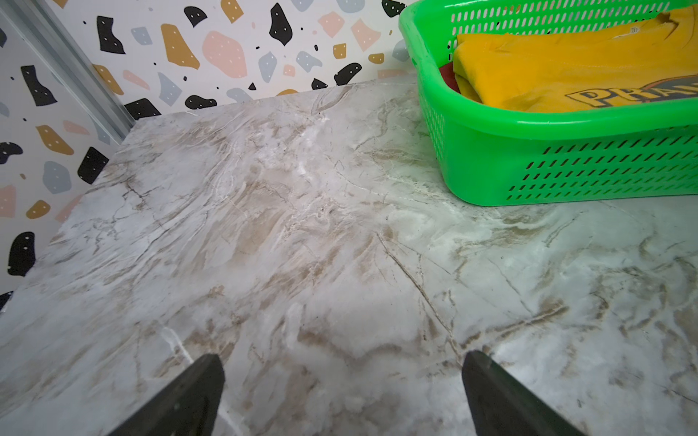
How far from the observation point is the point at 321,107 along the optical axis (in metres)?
0.35

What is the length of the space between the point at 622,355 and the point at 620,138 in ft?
0.40

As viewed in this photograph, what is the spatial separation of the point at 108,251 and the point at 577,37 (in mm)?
544

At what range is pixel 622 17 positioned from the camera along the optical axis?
0.28 m

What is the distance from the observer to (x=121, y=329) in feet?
0.59

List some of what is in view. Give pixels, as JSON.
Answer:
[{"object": "dark red t-shirt", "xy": [448, 77]}]

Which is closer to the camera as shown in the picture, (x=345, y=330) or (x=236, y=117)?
(x=345, y=330)

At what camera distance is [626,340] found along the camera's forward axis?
0.483 feet

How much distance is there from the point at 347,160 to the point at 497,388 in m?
0.23

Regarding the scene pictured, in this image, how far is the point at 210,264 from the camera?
8.18 inches

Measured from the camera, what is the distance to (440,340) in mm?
156

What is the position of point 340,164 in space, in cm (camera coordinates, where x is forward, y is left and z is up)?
(27.2, 0.6, 6.1)

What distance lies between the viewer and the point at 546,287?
0.17 m

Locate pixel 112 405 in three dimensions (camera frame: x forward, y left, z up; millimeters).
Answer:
(150, 144, -105)

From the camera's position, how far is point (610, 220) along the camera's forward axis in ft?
0.65

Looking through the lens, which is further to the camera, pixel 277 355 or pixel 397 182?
pixel 397 182

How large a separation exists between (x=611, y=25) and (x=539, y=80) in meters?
0.17
